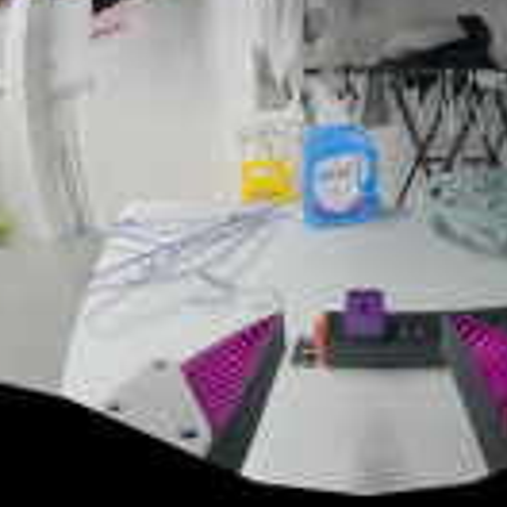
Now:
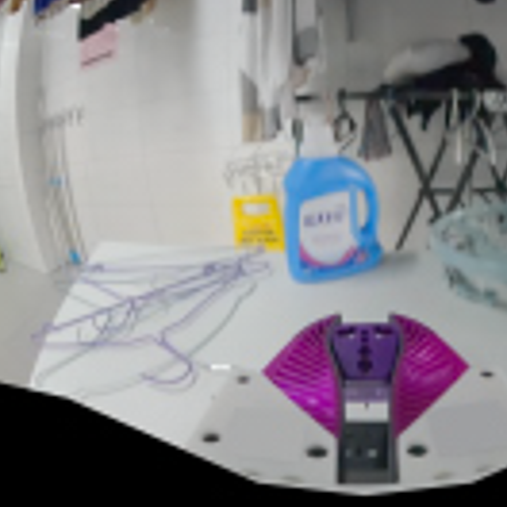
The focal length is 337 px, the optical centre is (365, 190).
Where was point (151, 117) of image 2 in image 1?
[161, 86]
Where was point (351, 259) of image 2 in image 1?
[355, 209]
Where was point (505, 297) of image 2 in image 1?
[479, 243]
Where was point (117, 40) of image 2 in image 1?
[127, 13]
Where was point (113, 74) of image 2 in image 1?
[123, 46]
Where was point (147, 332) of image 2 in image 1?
[189, 268]
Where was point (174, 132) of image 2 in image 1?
[184, 100]
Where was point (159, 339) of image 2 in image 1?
[199, 273]
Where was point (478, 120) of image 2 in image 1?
[470, 96]
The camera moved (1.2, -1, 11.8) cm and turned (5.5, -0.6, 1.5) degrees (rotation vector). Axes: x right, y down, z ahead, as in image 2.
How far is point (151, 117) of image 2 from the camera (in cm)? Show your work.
Same point in image 1: (161, 86)
Lens distortion: too large to triangulate
Estimated depth ≈ 156.1 cm
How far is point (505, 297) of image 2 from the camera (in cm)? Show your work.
Same point in image 1: (479, 243)
Lens distortion: too large to triangulate
Estimated depth ≈ 40.9 cm
